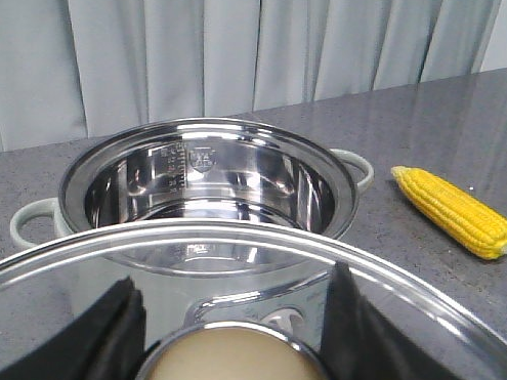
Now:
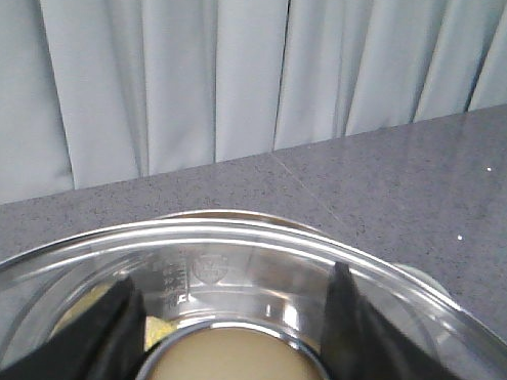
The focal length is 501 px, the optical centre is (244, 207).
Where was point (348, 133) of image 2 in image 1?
[317, 98]
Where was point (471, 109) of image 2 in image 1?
[422, 80]
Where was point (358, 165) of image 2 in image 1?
[324, 120]
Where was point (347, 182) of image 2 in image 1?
[314, 132]
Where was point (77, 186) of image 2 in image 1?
[90, 135]
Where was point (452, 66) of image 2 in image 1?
[403, 41]
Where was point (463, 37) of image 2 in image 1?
[411, 16]
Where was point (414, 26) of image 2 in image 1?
[368, 5]
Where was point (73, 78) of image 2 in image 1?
[89, 39]
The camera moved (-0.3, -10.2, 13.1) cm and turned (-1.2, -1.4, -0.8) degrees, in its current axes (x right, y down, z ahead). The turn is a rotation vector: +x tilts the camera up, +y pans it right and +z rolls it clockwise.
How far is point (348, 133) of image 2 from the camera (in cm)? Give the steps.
Match in image 1: (317, 98)
Lens distortion: small
Without the rotation = (317, 98) rotated by (1.2, 1.4, 0.8) degrees = (332, 88)
Disparity in y = 88 − 133 = -45 px
Pixels from centre = 88 − 207 = -119 px
Depth = (focal length × move down − pixels from centre × move ahead) / disparity = (501 × (-10.2) − (-119) × 13.1) / (-45) = (-5110.2 − (-1558.9)) / (-45) = -3551.3 / (-45) = 78.9 cm
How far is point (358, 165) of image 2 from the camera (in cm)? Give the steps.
Match in image 1: (324, 120)
Lens distortion: small
Without the rotation = (324, 120) rotated by (1.2, 1.4, 0.8) degrees = (338, 110)
Disparity in y = 110 − 165 = -55 px
Pixels from centre = 110 − 207 = -97 px
Depth = (focal length × move down − pixels from centre × move ahead) / disparity = (501 × (-10.2) − (-97) × 13.1) / (-55) = (-5110.2 − (-1270.7)) / (-55) = -3839.5 / (-55) = 69.8 cm
